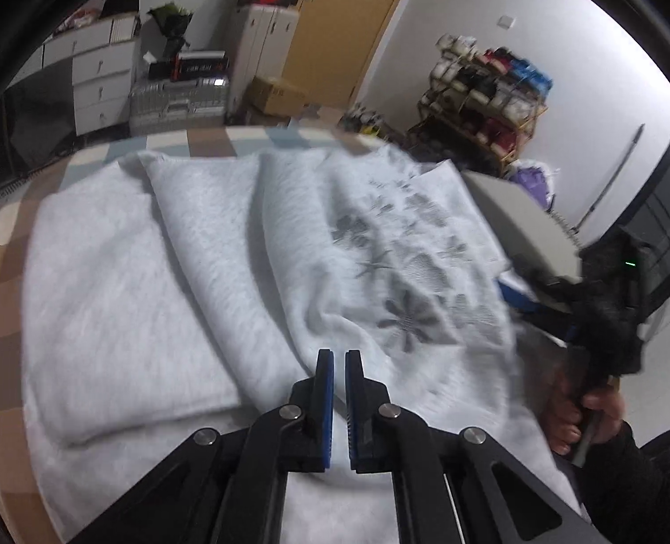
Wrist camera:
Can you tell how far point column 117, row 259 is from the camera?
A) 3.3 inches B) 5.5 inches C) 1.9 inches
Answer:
B) 5.5 inches
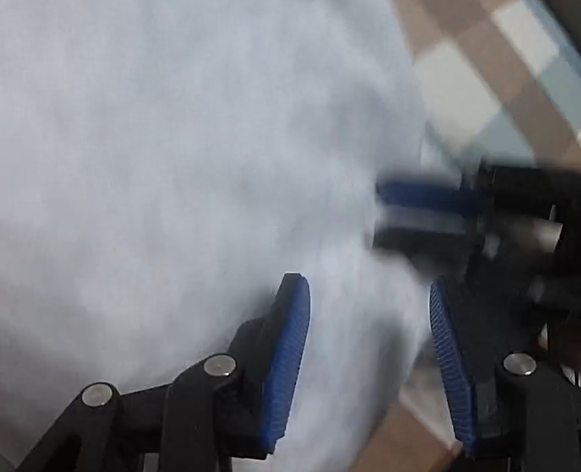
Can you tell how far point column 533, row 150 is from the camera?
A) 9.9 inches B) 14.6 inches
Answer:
A) 9.9 inches
